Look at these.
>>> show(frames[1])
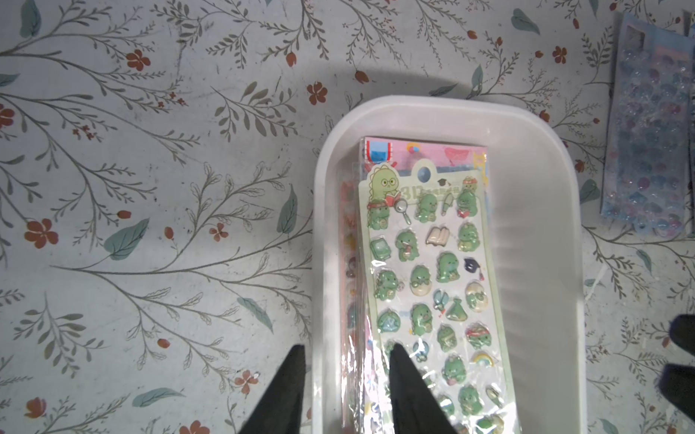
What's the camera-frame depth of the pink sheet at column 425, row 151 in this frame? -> The pink sheet at column 425, row 151 sits about 17.2 cm away.
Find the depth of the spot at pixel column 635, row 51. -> 25.1 cm from the camera.
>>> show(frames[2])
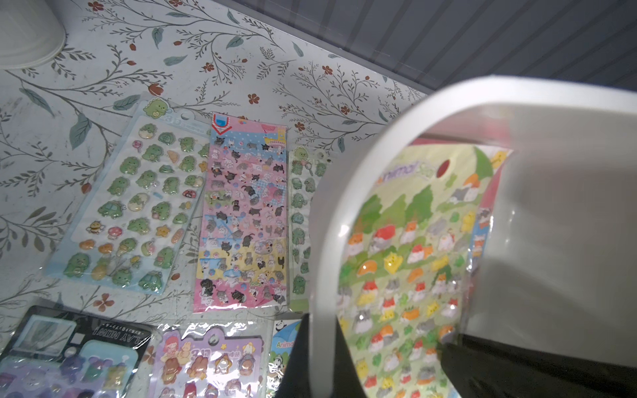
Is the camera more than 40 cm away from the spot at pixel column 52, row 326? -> No.
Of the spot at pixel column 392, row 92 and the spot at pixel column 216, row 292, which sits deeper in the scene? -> It's the spot at pixel column 392, row 92.
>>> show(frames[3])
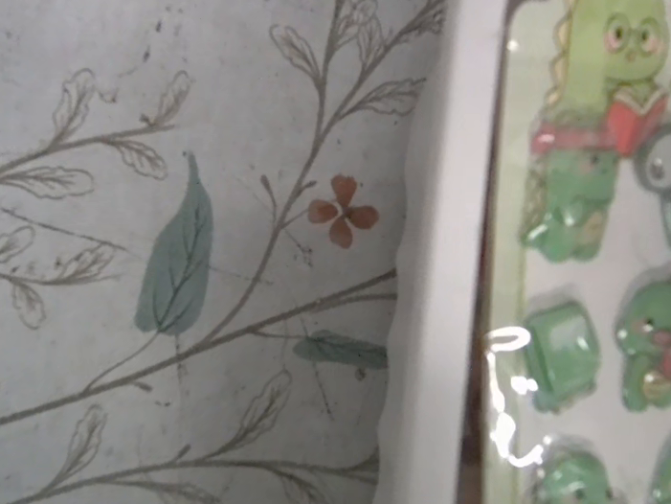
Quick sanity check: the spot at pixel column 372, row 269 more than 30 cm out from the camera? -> No.
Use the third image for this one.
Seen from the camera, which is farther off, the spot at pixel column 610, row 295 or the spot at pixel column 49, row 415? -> It would be the spot at pixel column 49, row 415.
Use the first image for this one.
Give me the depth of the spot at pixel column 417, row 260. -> Estimated at 16.5 cm.
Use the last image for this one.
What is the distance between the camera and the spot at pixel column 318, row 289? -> 13.7 cm, roughly.
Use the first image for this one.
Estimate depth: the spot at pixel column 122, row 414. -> It's about 16.8 cm away.
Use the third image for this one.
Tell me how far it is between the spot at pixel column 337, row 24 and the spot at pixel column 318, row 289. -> Best guess: 5.4 cm.
